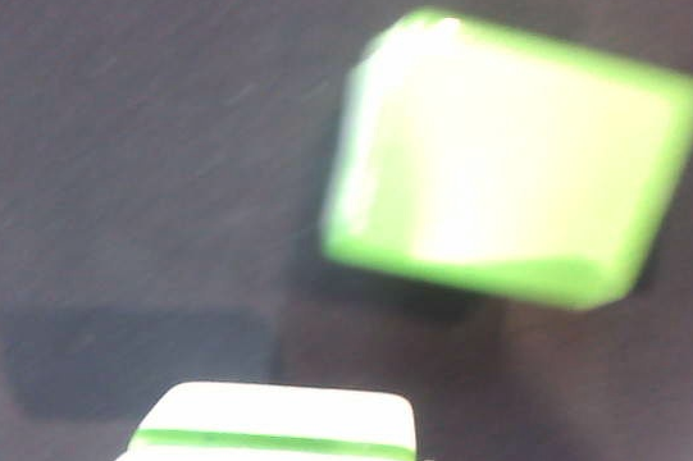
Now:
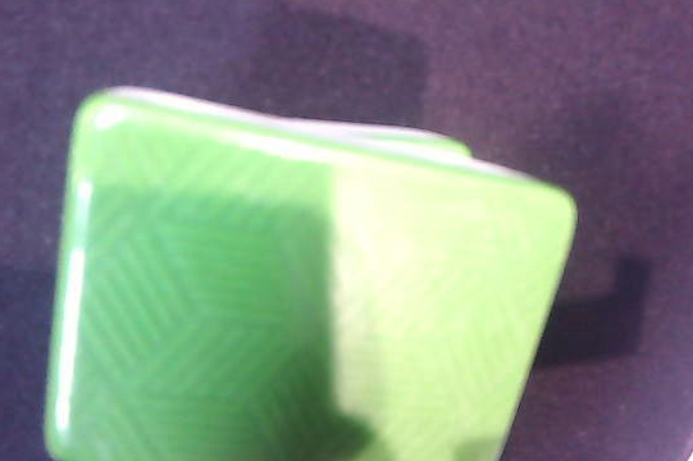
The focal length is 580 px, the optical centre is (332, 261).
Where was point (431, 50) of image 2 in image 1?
[578, 28]
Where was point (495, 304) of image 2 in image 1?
[630, 173]
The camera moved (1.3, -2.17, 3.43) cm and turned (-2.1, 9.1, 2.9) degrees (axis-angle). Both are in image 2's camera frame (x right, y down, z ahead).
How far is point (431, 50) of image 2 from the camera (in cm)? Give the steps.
Same point in image 1: (578, 28)
Lens distortion: small
Corrected for the turn = (578, 28) rotated by (2.1, -9.1, -2.9) degrees = (466, 6)
Disparity in y = 6 − 50 = -44 px
Pixels from centre = 6 − 261 = -255 px
Depth = (focal length × move down − pixels from centre × move ahead) / disparity = (580 × (-2.17) − (-255) × 3.43) / (-44) = (-1258.6 − (-874.65)) / (-44) = -383.95 / (-44) = 8.7 cm
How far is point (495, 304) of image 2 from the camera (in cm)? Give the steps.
Same point in image 1: (630, 173)
Lens distortion: small
Corrected for the turn = (630, 173) rotated by (2.1, -9.1, -2.9) degrees = (518, 146)
Disparity in y = 146 − 304 = -158 px
Pixels from centre = 146 − 261 = -115 px
Depth = (focal length × move down − pixels from centre × move ahead) / disparity = (580 × (-2.17) − (-115) × 3.43) / (-158) = (-1258.6 − (-394.45)) / (-158) = -864.15 / (-158) = 5.5 cm
